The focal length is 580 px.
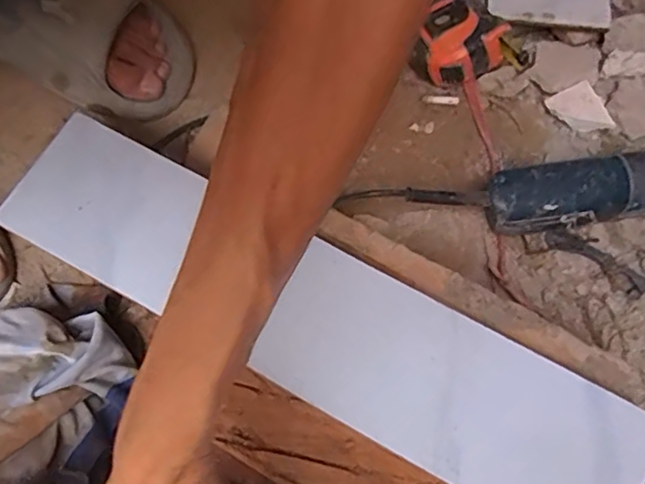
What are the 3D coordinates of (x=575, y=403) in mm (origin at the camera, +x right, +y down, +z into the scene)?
(172, 110, 380)

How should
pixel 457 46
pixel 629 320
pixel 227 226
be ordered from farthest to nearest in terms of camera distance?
pixel 457 46, pixel 629 320, pixel 227 226

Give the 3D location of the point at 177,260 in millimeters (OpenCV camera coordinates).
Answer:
(-107, 15, 427)

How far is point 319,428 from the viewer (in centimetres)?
38.6

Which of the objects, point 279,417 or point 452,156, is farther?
point 452,156

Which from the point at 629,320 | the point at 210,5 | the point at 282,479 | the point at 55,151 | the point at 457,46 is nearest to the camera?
the point at 282,479

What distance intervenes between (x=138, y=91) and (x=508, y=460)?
454 mm

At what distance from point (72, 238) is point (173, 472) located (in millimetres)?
273

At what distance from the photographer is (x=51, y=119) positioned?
1.814 feet

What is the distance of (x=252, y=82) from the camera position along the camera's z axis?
0.752 feet

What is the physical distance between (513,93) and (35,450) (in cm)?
52.4

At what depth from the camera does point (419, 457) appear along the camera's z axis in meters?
0.367

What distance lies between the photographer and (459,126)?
586 millimetres

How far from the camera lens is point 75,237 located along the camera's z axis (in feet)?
1.429

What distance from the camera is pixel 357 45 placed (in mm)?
219

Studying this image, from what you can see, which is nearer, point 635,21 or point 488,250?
point 488,250

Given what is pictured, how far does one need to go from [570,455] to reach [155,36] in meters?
0.520

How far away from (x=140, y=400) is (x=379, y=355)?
211 mm

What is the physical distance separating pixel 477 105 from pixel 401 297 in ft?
0.836

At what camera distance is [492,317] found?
0.422 meters

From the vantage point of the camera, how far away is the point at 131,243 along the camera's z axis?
434 mm

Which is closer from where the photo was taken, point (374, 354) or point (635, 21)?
point (374, 354)

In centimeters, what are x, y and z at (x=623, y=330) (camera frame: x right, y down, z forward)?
(26.4, 7.9, 50.1)
